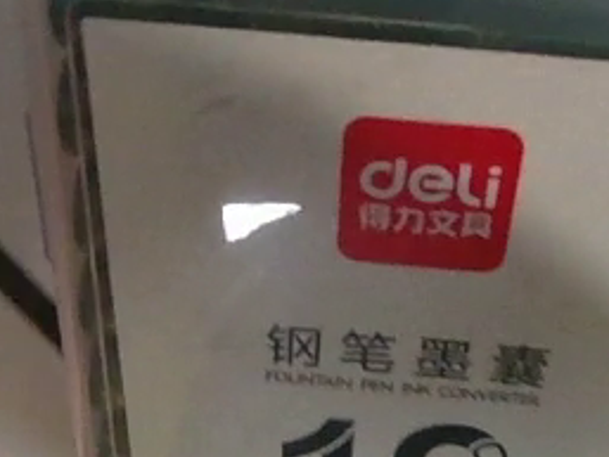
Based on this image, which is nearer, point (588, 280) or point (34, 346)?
point (588, 280)

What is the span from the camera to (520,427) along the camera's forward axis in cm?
7.4

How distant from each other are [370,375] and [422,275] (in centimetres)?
1.0

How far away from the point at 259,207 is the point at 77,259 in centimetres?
1.5

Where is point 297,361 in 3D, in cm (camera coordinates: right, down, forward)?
(0.0, 1.0, 7.2)

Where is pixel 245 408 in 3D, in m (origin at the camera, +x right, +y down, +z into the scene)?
(-0.005, 0.014, 0.076)

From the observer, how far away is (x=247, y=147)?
0.205ft

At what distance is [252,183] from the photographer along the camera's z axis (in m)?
0.064

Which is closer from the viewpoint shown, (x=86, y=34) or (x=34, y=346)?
(x=86, y=34)

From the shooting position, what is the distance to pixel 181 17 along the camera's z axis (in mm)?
58

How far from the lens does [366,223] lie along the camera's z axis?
2.55 inches

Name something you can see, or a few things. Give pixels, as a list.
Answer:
- clear labelled box (404, 325)

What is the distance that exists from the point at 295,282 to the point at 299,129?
1.3 centimetres

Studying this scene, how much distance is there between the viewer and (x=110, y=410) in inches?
3.09

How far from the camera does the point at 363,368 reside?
0.237 ft

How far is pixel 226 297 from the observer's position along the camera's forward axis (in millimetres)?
70

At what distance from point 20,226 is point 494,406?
0.043 meters
